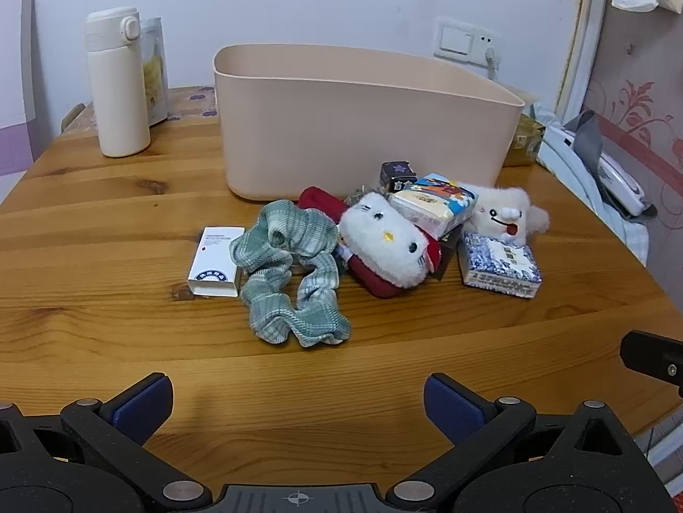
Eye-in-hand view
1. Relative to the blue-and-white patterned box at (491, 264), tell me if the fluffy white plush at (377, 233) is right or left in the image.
left
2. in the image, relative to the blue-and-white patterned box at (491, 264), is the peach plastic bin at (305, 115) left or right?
left
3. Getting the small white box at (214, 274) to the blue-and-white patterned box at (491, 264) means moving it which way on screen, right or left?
right
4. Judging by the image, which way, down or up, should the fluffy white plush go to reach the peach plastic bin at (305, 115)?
up
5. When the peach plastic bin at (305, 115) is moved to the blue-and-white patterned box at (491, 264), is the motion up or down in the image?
down
